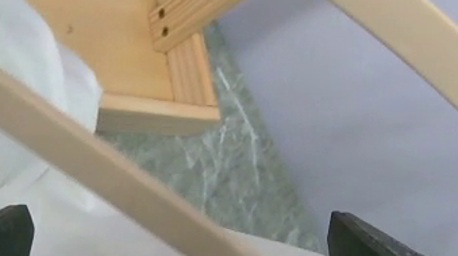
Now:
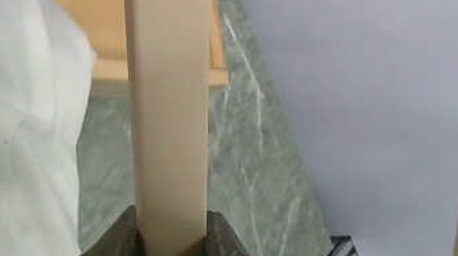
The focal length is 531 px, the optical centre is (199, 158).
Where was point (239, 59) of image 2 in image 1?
[233, 106]
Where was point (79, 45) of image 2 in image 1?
[88, 79]
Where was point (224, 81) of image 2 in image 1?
[217, 118]
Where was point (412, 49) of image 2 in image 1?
[383, 85]
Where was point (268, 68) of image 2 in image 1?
[260, 114]
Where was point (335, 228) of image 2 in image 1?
out of view
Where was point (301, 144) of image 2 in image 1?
[297, 182]
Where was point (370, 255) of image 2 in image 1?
out of view
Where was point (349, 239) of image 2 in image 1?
out of view
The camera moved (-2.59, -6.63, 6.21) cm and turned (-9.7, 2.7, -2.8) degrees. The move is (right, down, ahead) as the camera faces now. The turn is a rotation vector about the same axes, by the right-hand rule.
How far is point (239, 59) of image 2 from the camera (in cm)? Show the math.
Same point in image 1: (233, 106)
Lens distortion: small
Without the rotation = (233, 106) rotated by (9.7, -2.7, 2.8) degrees = (213, 14)
Shift in y = 14 - 59 = -45 px
Pixels from centre = 14 - 158 = -144 px
Depth = (focal length * move down - pixels from centre * move ahead) / shift = (531 * (-6.63) - (-144) * 6.21) / (-45) = (-3520.53 - (-894.24)) / (-45) = -2626.29 / (-45) = 58.4 cm
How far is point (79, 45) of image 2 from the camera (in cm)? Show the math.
Same point in image 1: (88, 79)
Lens distortion: small
Without the rotation = (88, 79) rotated by (9.7, -2.7, 2.8) degrees = (63, -24)
Shift in y = -24 - 45 = -69 px
Pixels from centre = -24 - 158 = -182 px
Depth = (focal length * move down - pixels from centre * move ahead) / shift = (531 * (-6.63) - (-182) * 6.21) / (-69) = (-3520.53 - (-1130.22)) / (-69) = -2390.31 / (-69) = 34.6 cm
